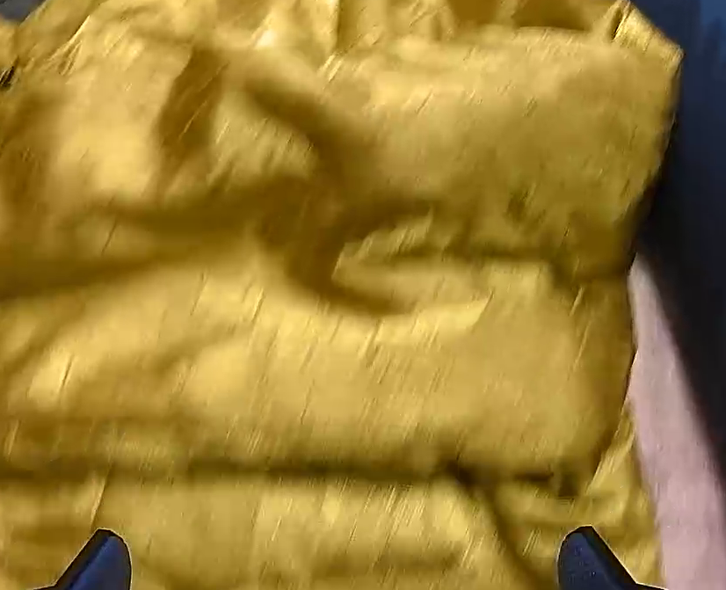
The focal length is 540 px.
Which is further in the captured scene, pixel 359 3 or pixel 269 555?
pixel 359 3

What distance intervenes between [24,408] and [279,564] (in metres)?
0.091

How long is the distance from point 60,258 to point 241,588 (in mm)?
116

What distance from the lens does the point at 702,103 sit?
0.536 ft

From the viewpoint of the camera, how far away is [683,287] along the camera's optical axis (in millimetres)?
180

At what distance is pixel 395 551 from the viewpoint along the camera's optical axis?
5.50 inches

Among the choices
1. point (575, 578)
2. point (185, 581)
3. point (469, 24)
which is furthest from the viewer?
point (469, 24)

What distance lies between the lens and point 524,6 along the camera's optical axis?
19.3 cm

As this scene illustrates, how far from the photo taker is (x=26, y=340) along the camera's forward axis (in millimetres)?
148

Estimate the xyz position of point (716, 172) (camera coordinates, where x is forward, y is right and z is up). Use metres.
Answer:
(0.162, 0.126, 0.049)

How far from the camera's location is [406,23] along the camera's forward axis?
196 millimetres

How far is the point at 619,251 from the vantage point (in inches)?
6.76

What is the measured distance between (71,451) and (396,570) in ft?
0.335

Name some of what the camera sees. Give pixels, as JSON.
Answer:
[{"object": "gold jacket", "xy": [256, 250]}]

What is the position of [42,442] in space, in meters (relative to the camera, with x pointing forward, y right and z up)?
(0.139, -0.096, -0.041)

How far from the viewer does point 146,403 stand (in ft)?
0.464

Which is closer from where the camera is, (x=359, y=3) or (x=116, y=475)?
(x=116, y=475)

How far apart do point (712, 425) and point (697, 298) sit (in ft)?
0.153
